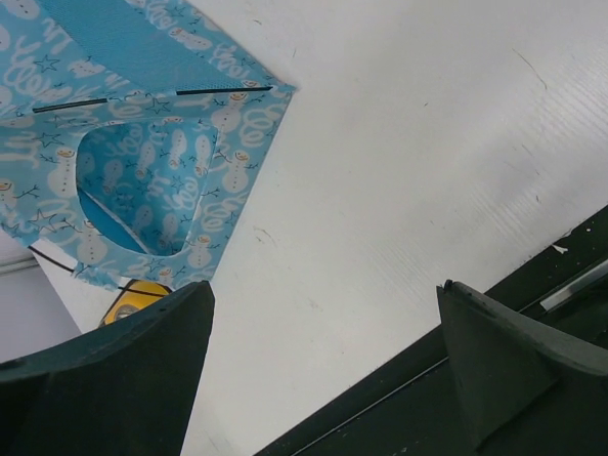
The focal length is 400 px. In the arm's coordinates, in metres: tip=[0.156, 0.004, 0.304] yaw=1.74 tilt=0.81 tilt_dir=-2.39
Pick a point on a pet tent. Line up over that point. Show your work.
Pet tent: at (139, 119)
Going straight down, the gripper lands at: (477, 197)
Error right in the picture ~ -0.331 m
Error up in the picture ~ 0.080 m
Picture right, in the arm's axes = (cos(yaw), sin(yaw)) = (cos(1.74), sin(1.74)) = (-0.168, 0.986)
Picture up, in the arm's axes = (-sin(yaw), cos(yaw)) = (-0.986, -0.168)
Move = error right * picture right + error up * picture up = -0.331 * (-0.168, 0.986) + 0.080 * (-0.986, -0.168) = (-0.023, -0.340) m
Target = tip + move = (0.156, 0.004) + (-0.023, -0.340) = (0.133, -0.336) m
Length of the move = sqrt((-0.023)**2 + (-0.340)**2) = 0.341 m
Lined up before the move (within 0.02 m)? 0.341 >= 0.02, so no
